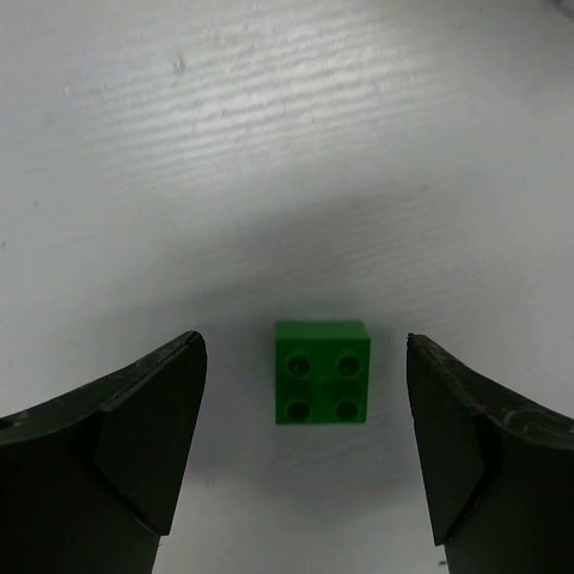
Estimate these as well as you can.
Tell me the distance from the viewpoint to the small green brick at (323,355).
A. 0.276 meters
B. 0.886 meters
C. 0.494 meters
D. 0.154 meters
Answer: D
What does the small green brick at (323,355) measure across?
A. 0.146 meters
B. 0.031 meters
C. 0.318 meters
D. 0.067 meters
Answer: B
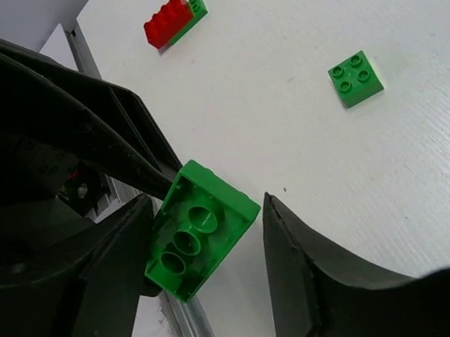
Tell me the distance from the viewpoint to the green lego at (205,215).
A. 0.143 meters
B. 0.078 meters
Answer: A
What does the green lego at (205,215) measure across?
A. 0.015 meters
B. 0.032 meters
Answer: B
